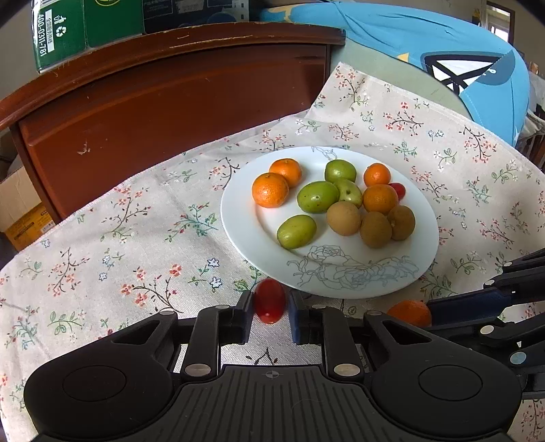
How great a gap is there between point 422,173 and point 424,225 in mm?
131

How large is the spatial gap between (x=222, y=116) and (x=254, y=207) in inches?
6.12

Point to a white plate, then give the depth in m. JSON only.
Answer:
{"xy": [245, 234], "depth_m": 0.200}

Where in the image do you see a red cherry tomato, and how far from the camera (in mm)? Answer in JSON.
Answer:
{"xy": [269, 300], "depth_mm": 151}

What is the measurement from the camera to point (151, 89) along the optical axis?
0.710 feet

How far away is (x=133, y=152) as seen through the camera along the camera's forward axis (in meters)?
0.248

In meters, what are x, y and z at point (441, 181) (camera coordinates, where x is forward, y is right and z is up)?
(0.287, 0.229, 0.073)

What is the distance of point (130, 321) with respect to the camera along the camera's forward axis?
0.156m

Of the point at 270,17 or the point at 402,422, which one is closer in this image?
the point at 402,422

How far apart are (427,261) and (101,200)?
33.7cm

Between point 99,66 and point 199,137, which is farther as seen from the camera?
point 199,137

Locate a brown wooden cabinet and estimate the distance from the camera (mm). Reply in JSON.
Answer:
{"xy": [153, 112], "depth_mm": 236}

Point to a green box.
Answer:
(61, 30)

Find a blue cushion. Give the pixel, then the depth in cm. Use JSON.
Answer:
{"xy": [442, 51], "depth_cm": 21.1}

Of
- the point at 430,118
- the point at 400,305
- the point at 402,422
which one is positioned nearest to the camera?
the point at 402,422

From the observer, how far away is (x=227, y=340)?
0.105 meters

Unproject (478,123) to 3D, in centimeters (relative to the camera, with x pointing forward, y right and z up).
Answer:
(22.5, 26.6, 14.4)

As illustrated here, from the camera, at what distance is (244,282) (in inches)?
7.26

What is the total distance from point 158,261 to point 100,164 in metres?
0.144

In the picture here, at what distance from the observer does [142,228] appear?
0.219 m

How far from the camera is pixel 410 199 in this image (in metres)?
0.237

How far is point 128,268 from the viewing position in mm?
190

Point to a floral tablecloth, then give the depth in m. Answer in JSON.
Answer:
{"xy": [119, 255], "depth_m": 0.198}
